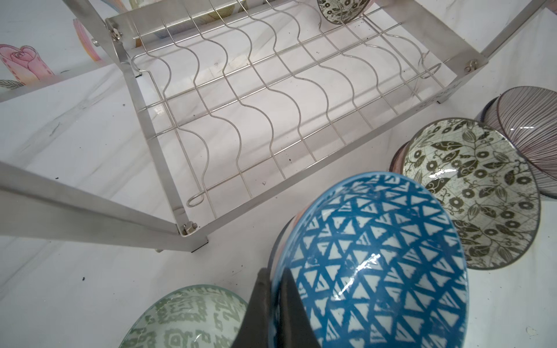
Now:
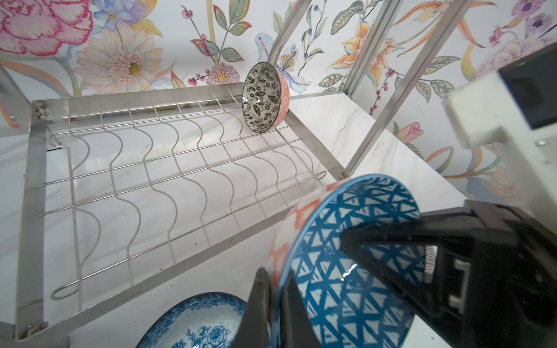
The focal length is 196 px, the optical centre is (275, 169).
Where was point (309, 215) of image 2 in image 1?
moved
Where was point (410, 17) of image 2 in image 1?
out of view
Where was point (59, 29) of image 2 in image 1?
out of view
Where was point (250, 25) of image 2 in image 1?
out of view
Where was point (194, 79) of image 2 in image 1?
out of view
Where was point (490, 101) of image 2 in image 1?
out of view
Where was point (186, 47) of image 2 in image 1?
out of view
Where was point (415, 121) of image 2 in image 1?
out of view
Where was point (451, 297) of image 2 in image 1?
moved
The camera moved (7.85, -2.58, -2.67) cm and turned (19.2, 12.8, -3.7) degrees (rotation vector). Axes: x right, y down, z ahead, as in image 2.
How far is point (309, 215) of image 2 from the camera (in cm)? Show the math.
In image 1: it moved, so can't triangulate
Depth: about 8.7 cm
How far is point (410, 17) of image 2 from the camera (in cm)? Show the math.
In image 1: out of view, so can't triangulate
Depth: about 53.3 cm
